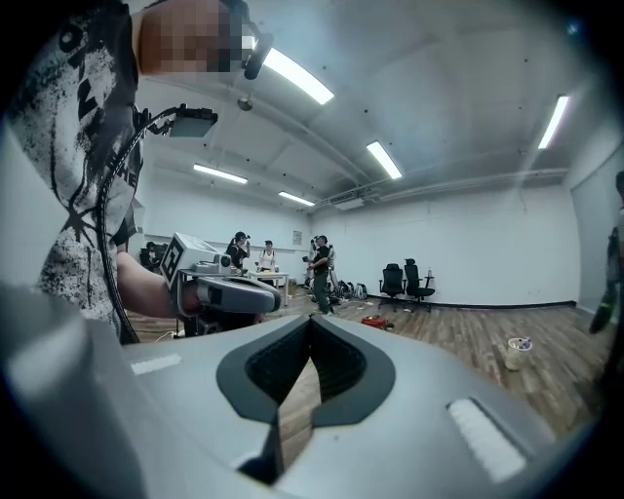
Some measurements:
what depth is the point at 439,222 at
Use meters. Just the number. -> 2.929
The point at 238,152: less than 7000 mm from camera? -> Yes.
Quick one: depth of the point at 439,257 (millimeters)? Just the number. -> 2865
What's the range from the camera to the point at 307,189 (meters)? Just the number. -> 4.515
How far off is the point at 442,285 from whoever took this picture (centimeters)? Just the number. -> 273.8
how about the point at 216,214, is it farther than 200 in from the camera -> No.
